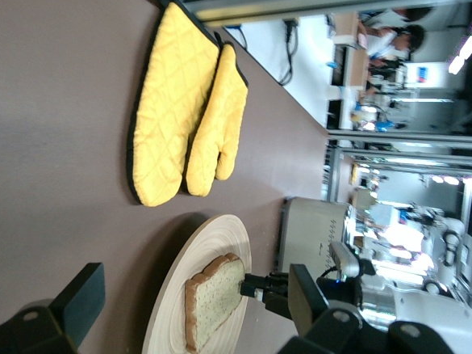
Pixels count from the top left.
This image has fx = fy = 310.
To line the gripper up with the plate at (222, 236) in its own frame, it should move 1.9 cm to the right and 7.9 cm down.
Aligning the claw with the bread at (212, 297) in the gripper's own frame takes 0.4 cm to the right and 15.7 cm down.
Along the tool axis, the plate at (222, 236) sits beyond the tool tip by 31.7 cm.
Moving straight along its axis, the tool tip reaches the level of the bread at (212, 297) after 27.7 cm.
